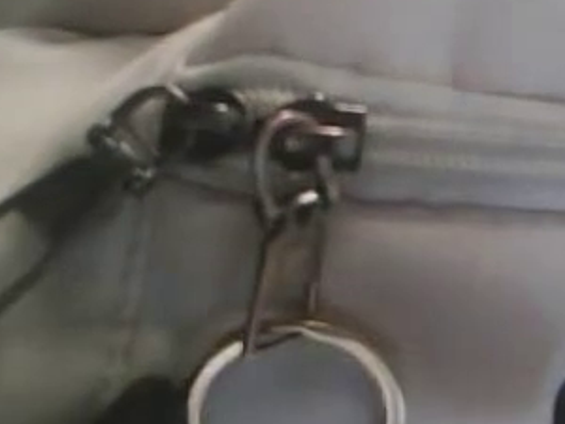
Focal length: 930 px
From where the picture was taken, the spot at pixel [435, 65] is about 12.1 centimeters away.
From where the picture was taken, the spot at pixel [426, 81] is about 12.0 centimeters away.
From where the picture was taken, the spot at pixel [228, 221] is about 11.4 centimeters away.
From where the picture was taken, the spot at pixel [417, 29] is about 12.0 centimeters away.
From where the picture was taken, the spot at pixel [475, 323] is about 12.1 centimeters away.
